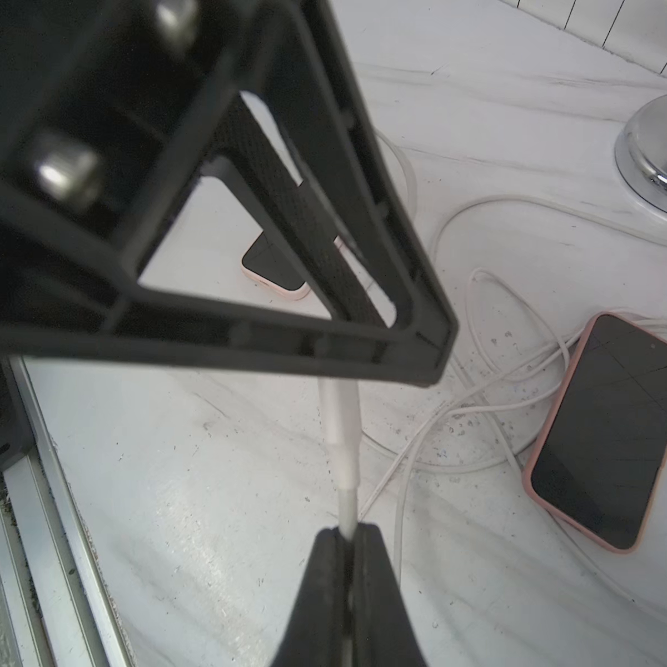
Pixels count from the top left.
1. Please tell me how long the phone at pixel <601, 448> is. Report lengths in inches. Digits only.
5.9
2. depth of the phone at pixel <601, 448>
Report lengths in inches. Digits only.
10.0
